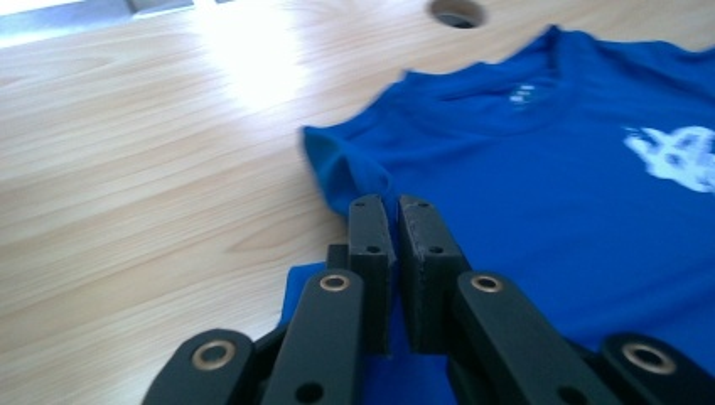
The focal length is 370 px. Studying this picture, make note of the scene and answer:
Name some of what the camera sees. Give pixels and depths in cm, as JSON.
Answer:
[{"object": "worktop", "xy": [245, 51], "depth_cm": 25.4}]

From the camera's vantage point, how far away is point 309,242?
174mm

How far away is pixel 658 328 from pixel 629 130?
0.418 ft

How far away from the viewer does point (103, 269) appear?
16.2 centimetres

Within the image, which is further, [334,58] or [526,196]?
[334,58]

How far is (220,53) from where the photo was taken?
25.1 cm

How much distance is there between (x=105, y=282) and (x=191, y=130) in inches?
3.68

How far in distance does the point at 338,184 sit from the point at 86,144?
0.477 ft

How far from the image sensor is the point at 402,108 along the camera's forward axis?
21.3 centimetres

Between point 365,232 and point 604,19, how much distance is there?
0.34 meters

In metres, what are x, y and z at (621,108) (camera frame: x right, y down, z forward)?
(0.174, -0.061, 0.237)

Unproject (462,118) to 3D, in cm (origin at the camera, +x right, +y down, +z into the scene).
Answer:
(6.4, -5.0, 21.8)

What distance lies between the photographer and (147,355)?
144 mm

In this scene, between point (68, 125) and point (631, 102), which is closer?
point (68, 125)

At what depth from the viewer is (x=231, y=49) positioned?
254mm

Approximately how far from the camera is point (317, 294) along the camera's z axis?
7.0cm

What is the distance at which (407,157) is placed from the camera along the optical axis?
19.8cm
